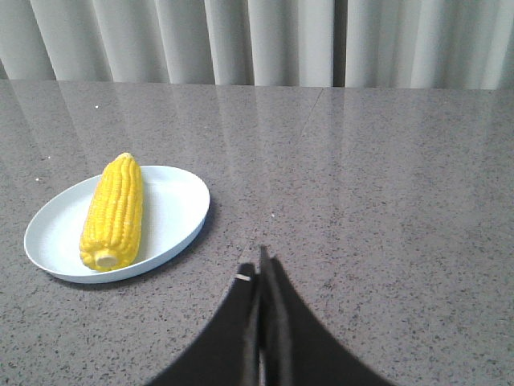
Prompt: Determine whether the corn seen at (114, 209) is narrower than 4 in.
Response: yes

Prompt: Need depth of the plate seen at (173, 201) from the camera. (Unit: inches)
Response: 17.8 in

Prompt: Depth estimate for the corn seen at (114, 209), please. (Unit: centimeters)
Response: 37.4 cm

